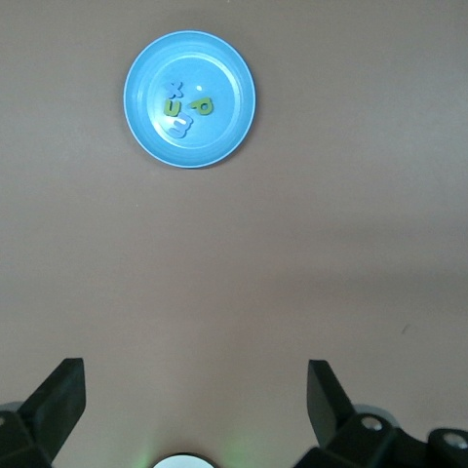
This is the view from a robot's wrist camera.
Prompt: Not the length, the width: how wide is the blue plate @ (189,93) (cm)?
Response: 19.9

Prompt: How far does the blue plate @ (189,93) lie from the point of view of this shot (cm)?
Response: 58.3

